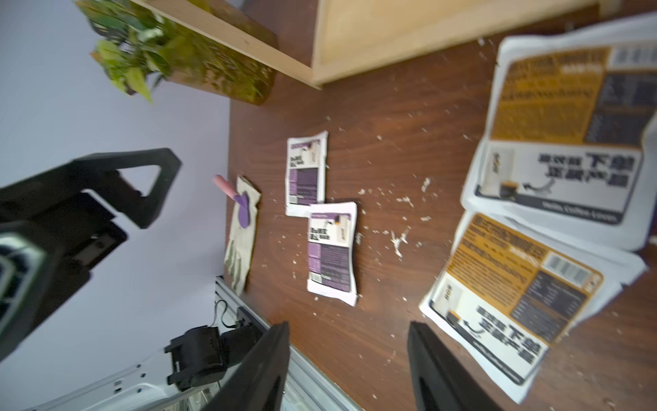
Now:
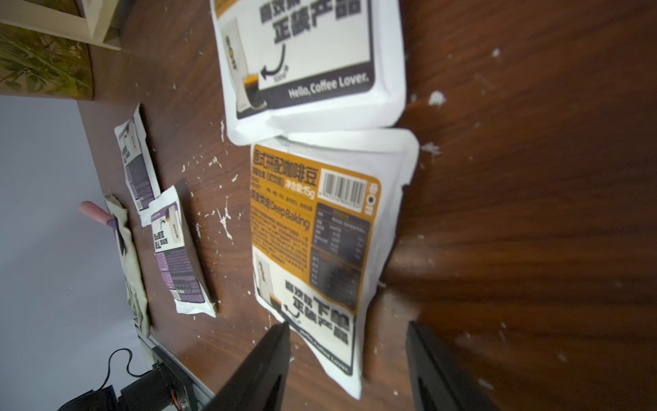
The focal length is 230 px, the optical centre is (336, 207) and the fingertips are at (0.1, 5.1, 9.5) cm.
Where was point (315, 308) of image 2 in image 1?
[507, 332]
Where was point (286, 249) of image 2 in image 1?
[492, 287]
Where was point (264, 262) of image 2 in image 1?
[456, 287]
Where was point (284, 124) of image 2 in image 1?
[523, 214]
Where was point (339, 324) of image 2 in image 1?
[529, 348]
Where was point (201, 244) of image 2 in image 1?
[357, 248]
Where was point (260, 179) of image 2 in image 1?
[477, 236]
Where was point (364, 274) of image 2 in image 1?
[568, 324]
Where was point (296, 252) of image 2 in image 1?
[503, 293]
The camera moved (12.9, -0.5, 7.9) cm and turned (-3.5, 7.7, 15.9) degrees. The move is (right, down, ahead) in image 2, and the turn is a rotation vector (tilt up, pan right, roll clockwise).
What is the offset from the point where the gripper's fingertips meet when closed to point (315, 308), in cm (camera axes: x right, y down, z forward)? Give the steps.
Match in image 1: (507, 332)
Lens distortion: small
With the camera's turn undone = (507, 332) rotated by (3.5, -7.7, -15.9) degrees = (482, 263)
Disparity in x = 482 − 315 = 167 px
Pixels from centre = 482 − 336 = 146 px
Depth = (focal length × move right − pixels from centre × move ahead) ÷ disparity = (230 × 12.9 − 146 × 7.9) ÷ 167 = (2967 − 1153.4) ÷ 167 = 1813.6 ÷ 167 = 10.9 cm
Right of the camera ≈ -1.0 cm
Down from the camera ≈ 4.5 cm
From the fingertips = (right, down, depth) − fingertips = (-1.0, 4.5, 10.9) − (0.1, 5.1, 9.5) = (-1.1, -0.6, 1.4) cm
Between the fingers? maybe
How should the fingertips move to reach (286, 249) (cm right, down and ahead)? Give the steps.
Match in image 1: (492, 287)
Lens distortion: small
With the camera's turn undone = (492, 287) rotated by (3.5, -7.7, -15.9) degrees = (461, 229)
Disparity in x = 461 − 286 = 175 px
Pixels from centre = 461 − 336 = 125 px
Depth = (focal length × move right − pixels from centre × move ahead) ÷ disparity = (230 × 12.9 − 125 × 7.9) ÷ 175 = (2967 − 987.5) ÷ 175 = 1979.5 ÷ 175 = 11.3 cm
Right of the camera ≈ -2.5 cm
Down from the camera ≈ 1.9 cm
From the fingertips = (right, down, depth) − fingertips = (-2.5, 1.9, 11.3) − (0.1, 5.1, 9.5) = (-2.6, -3.2, 1.8) cm
Between the fingers? no
